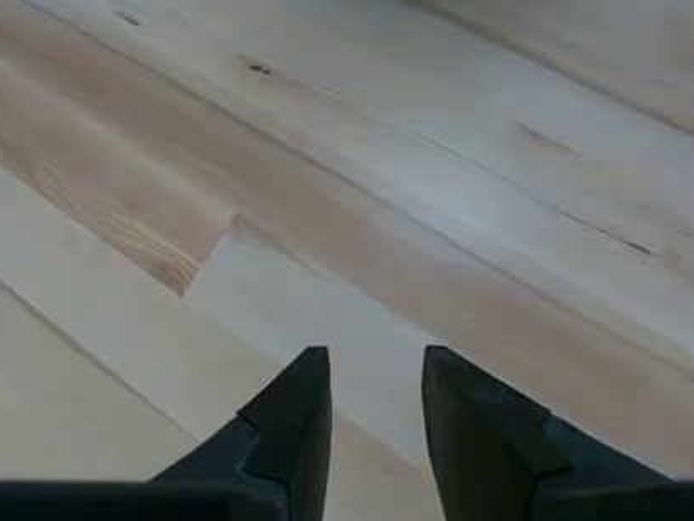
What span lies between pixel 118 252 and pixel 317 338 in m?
0.10

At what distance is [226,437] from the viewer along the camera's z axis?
0.225ft

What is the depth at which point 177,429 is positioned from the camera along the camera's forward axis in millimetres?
220

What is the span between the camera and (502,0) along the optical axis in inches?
8.95

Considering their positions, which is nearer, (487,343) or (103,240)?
(487,343)

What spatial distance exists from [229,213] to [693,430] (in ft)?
0.62

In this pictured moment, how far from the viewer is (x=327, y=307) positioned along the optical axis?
0.22 m

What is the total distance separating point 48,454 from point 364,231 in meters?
0.17

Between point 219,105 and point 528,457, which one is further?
point 219,105

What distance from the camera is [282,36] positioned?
0.24m

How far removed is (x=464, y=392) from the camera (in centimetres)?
8.3

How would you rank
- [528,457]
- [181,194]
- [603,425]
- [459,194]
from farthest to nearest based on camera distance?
[181,194] → [459,194] → [603,425] → [528,457]

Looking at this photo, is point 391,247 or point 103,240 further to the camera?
point 103,240

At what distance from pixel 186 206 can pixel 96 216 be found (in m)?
0.04

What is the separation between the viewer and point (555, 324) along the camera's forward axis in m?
0.20

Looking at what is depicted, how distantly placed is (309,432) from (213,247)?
170 millimetres

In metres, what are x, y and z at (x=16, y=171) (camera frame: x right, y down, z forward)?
(-0.161, -0.044, 0.261)

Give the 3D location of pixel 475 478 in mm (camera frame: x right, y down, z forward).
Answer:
(18, 30, 77)

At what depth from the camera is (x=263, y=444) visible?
0.218ft

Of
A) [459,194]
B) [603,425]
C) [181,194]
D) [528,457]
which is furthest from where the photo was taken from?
[181,194]

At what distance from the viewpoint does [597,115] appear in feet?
0.69

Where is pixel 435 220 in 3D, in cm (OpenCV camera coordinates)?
(3.4, -1.5, 21.6)

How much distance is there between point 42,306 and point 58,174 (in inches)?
2.47
